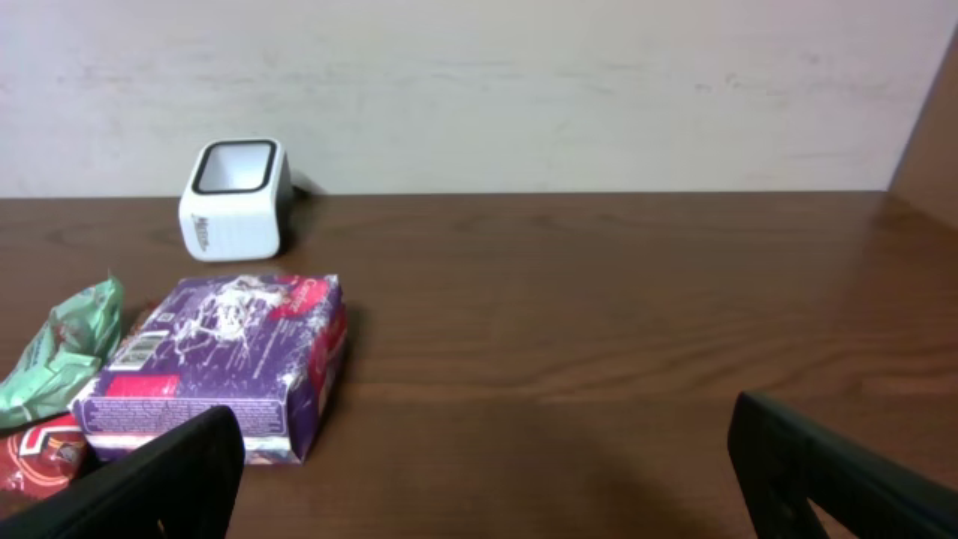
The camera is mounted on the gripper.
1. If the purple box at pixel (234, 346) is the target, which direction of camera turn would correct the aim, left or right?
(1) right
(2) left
2
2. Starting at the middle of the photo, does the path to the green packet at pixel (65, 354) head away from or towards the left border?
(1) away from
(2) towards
2
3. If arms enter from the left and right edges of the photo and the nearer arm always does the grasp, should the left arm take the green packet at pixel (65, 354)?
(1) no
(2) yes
2
